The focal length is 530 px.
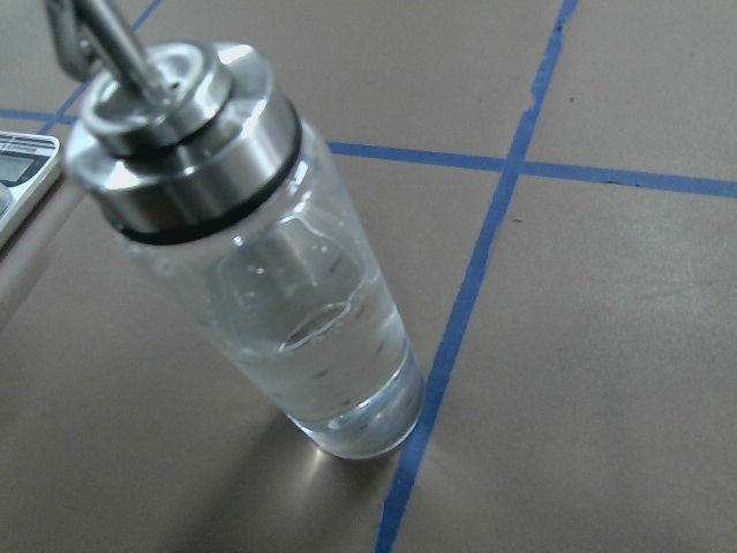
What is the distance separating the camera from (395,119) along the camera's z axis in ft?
1.146

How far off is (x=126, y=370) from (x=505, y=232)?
0.717ft

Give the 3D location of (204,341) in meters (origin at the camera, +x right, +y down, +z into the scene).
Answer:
(-0.089, 0.035, 0.291)

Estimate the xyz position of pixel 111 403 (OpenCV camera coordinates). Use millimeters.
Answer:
(-137, 67, 284)

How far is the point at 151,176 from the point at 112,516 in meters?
0.207

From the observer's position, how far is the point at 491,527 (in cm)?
20.8

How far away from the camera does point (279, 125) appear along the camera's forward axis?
0.119 meters

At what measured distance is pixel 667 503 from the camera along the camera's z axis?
19.8cm

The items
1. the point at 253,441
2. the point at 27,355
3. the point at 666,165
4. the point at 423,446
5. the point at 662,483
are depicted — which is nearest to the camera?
the point at 662,483

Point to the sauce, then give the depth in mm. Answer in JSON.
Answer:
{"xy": [335, 375], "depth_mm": 177}

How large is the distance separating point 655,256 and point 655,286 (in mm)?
17

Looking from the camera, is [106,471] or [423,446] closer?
[423,446]

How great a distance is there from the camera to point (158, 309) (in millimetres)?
312

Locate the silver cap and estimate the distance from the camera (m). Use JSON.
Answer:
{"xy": [173, 113], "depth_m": 0.106}

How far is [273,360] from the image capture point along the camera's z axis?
16.0 cm

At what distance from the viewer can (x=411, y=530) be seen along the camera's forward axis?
21.4cm

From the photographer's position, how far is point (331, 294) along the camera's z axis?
0.501ft

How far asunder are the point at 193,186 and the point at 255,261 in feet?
0.088

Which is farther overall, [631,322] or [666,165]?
[666,165]
